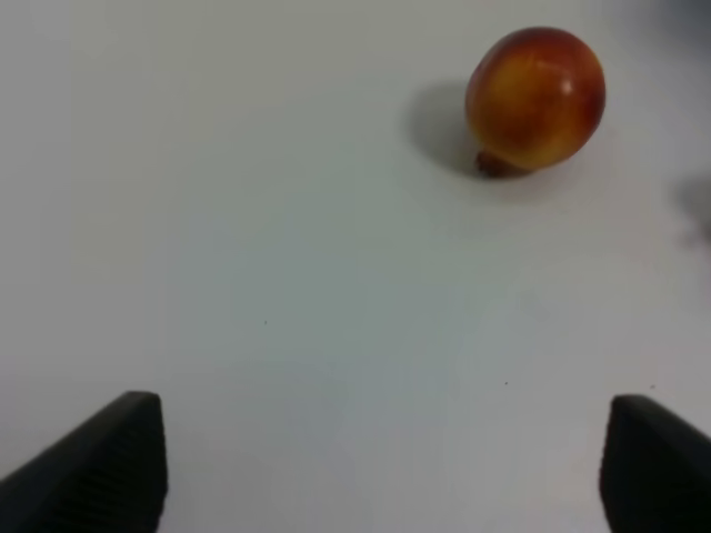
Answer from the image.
Query: Does the camera see the spot at (542, 192) from a shorter distance than the spot at (248, 496)?
Options: No | Yes
Result: No
Query: Does the camera see the spot at (628, 486) from a shorter distance than the spot at (292, 472)?
Options: Yes | No
Result: Yes
Query: Is it more than 800 millimetres from the camera to the spot at (564, 79)?
Options: Yes | No
Result: No
